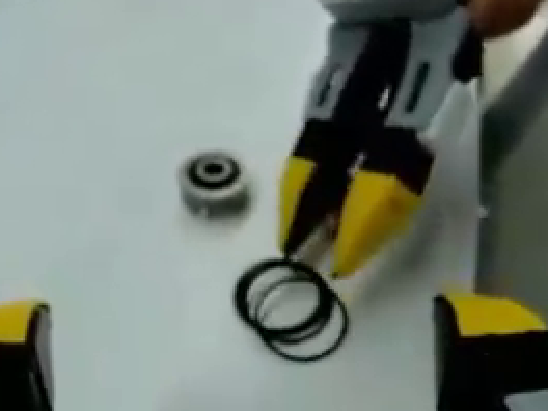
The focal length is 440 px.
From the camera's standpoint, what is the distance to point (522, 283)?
0.282m

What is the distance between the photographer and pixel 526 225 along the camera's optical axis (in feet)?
0.980

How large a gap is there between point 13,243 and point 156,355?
113mm

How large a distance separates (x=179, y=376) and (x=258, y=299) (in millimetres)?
55

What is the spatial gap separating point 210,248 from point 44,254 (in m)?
0.095

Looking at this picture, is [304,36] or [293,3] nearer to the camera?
[304,36]

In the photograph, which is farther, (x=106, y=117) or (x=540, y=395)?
(x=106, y=117)

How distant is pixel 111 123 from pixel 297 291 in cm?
19.4

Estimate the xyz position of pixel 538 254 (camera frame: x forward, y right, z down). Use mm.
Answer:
(279, 190, 46)

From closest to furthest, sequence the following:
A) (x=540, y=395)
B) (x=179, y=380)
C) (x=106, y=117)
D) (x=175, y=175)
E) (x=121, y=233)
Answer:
(x=540, y=395) → (x=179, y=380) → (x=121, y=233) → (x=175, y=175) → (x=106, y=117)

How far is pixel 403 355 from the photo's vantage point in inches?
7.78

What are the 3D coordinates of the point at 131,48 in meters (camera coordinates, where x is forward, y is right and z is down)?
(0.403, -0.142, -0.153)

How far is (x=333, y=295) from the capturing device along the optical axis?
21.9 cm

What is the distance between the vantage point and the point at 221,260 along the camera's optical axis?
0.235m

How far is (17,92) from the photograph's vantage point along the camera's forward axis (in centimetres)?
34.1

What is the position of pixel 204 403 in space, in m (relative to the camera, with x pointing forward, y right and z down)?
(0.179, -0.028, 0.089)

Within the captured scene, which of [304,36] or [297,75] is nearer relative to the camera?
[297,75]

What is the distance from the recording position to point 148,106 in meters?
0.331

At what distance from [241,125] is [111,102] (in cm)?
11.2

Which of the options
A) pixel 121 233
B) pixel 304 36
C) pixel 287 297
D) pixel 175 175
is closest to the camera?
pixel 287 297

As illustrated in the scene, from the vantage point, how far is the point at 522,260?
28.9cm

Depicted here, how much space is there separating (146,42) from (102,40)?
0.172 feet

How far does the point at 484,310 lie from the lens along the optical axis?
10.3 cm
